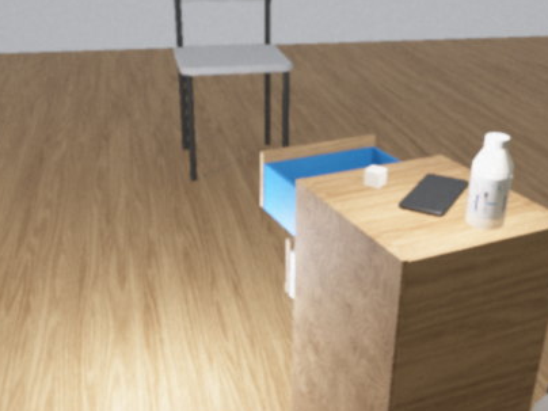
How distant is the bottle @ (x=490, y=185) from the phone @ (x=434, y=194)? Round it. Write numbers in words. Thirteen centimetres
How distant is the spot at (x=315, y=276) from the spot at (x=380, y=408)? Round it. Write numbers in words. Twenty-four centimetres
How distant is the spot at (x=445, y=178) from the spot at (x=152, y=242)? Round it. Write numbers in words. One hundred forty-three centimetres
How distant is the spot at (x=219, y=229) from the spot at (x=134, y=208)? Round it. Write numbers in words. Thirty-seven centimetres
